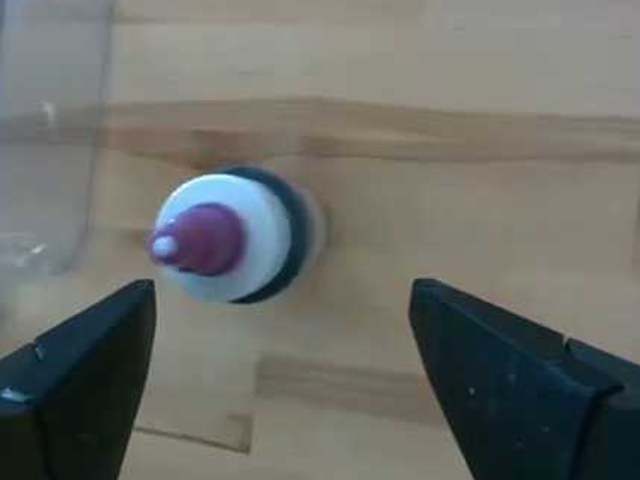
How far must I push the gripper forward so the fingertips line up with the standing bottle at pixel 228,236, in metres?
0.021

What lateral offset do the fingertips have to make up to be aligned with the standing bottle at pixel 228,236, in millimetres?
left: 16

